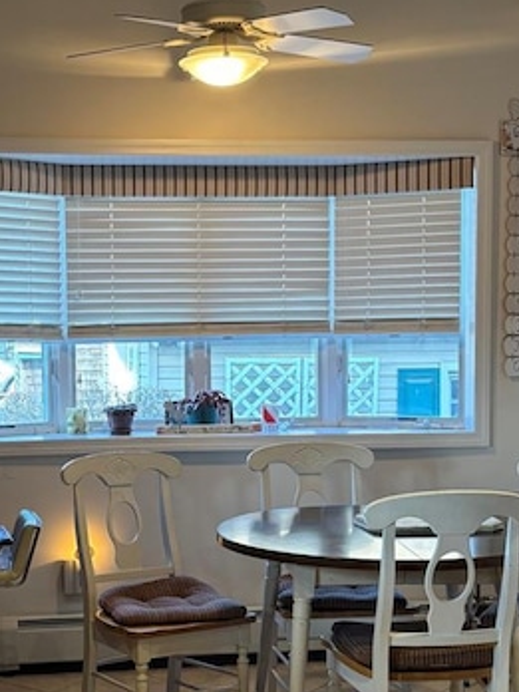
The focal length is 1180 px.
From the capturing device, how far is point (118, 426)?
196 inches

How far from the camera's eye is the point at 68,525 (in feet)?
15.8

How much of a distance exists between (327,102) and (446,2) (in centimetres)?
66

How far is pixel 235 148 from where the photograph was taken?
4.97 metres

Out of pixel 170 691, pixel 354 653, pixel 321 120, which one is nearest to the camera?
pixel 354 653

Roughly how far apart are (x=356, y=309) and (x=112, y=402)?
1.16 metres

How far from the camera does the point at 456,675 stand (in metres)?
3.44

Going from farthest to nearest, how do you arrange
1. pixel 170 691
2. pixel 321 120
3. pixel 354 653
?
pixel 321 120, pixel 170 691, pixel 354 653

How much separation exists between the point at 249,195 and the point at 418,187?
0.72 metres

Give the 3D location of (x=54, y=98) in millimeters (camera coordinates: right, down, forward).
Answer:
(-838, -1010, 4799)

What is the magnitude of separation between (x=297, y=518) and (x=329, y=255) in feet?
5.16

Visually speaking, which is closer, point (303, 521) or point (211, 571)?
point (303, 521)

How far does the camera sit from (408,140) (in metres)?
5.12

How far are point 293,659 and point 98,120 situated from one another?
241 centimetres

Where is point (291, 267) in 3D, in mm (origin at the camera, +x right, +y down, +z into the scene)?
(135, -345, 5275)

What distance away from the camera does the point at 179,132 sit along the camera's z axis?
4927 millimetres

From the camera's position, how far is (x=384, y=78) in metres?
5.11

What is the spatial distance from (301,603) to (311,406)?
1.94 m

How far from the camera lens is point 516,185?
523 centimetres

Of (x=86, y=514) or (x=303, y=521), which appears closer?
(x=303, y=521)

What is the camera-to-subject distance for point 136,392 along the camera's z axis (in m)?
5.19

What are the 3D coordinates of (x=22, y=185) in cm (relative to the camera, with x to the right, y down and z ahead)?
(-99, -67, 488)

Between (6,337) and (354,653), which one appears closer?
(354,653)
